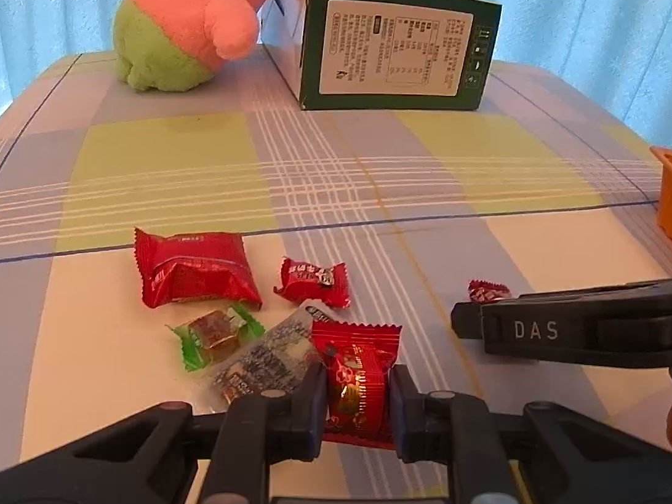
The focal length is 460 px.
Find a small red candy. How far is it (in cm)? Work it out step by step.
Location: (312, 282)
Edge pixels: (279, 280), (348, 287)
Size in the image = √((348 - 279)² + (287 - 280)²) = 69 px
Real size ≈ 3.7 cm
Depth = focal length × real size / size in the image = 460 × 3.7 / 69 = 24.7 cm
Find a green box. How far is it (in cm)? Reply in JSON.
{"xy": [397, 48], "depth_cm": 41.0}
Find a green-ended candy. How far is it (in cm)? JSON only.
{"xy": [212, 335], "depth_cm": 20.5}
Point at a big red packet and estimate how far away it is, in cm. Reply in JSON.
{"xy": [194, 270], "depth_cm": 22.0}
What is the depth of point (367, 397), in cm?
14.0
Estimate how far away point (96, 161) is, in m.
0.318
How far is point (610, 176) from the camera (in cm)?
42.7
